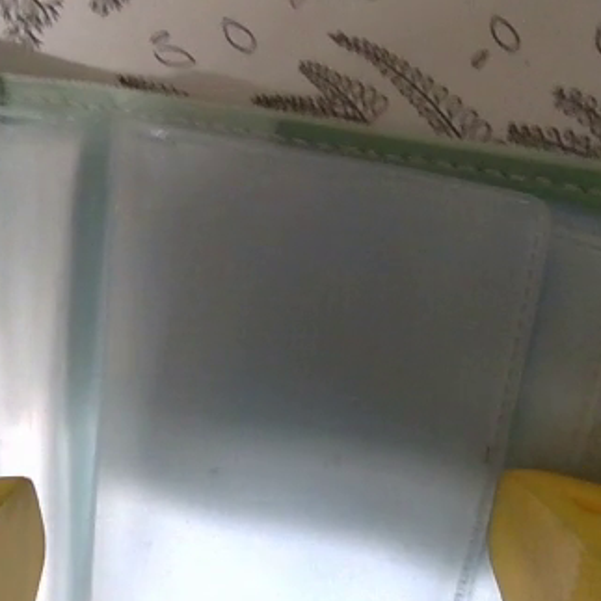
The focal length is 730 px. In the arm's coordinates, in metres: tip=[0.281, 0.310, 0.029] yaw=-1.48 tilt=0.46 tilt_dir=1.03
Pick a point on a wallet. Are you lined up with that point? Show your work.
Wallet: at (265, 343)
Where the gripper would land: (301, 462)
Gap right in the image ≈ -0.004 m
Gap up in the image ≈ 0.018 m
Image right, in the arm's axes = (cos(yaw), sin(yaw)) = (cos(-1.48), sin(-1.48)) = (0.091, -0.996)
Image up, in the arm's axes = (-sin(yaw), cos(yaw)) = (0.996, 0.091)
Move = gap right · image right + gap up · image up = -0.004 · (0.091, -0.996) + 0.018 · (0.996, 0.091) = (0.018, 0.006) m
Target = tip + move = (0.281, 0.310) + (0.018, 0.006) = (0.299, 0.316) m
Length of the move = √(0.018² + 0.006²) = 0.019 m
Lined up (within 0.02 m)? 0.019 < 0.02, so yes
